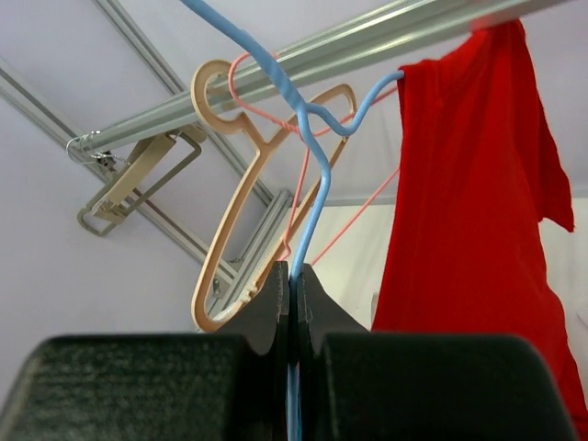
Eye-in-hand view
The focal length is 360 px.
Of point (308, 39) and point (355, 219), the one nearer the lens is point (308, 39).
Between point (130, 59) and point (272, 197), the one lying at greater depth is point (272, 197).
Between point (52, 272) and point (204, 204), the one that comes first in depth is point (52, 272).
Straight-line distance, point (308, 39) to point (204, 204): 0.709 meters.
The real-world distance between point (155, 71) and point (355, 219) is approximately 0.583 meters.
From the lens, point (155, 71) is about 0.834 meters away.
